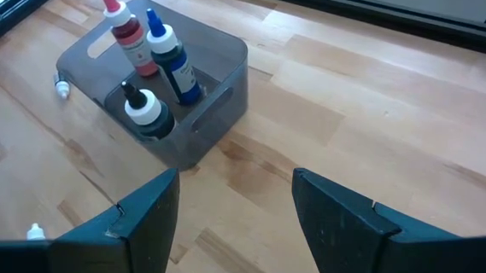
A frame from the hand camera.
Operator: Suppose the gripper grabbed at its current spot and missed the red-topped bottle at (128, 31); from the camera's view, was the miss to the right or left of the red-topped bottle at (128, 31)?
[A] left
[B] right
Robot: B
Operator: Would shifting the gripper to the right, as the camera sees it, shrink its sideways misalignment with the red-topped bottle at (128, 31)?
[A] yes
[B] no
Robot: B
